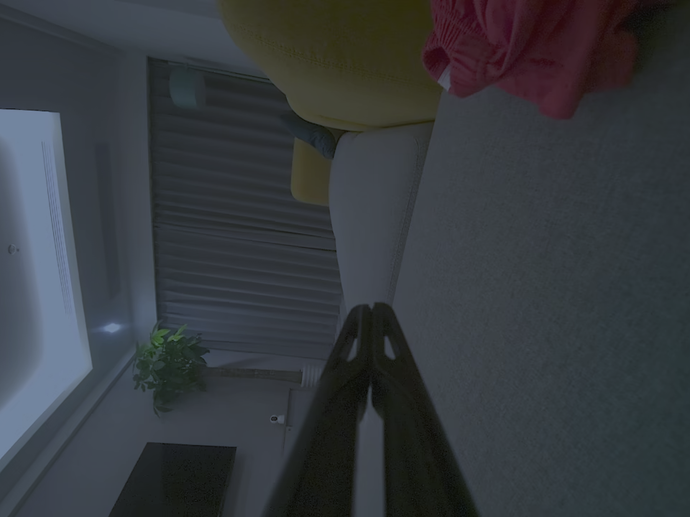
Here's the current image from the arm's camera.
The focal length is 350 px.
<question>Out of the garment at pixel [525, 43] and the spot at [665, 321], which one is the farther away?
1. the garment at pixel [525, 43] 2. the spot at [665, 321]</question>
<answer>1</answer>
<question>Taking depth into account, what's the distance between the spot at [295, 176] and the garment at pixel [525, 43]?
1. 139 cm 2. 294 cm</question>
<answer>2</answer>
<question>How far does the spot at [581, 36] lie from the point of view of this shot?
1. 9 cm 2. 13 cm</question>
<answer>2</answer>
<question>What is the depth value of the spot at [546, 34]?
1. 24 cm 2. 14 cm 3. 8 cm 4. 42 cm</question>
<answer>2</answer>
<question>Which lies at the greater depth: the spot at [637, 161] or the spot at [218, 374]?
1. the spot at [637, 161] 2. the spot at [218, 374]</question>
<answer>2</answer>
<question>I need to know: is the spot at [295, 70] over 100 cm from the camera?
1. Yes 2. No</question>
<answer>2</answer>
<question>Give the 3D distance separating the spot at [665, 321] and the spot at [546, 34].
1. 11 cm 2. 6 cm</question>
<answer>1</answer>
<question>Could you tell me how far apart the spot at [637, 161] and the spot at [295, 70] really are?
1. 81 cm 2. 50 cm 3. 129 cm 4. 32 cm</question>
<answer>2</answer>
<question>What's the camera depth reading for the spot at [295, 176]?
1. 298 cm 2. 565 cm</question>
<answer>1</answer>
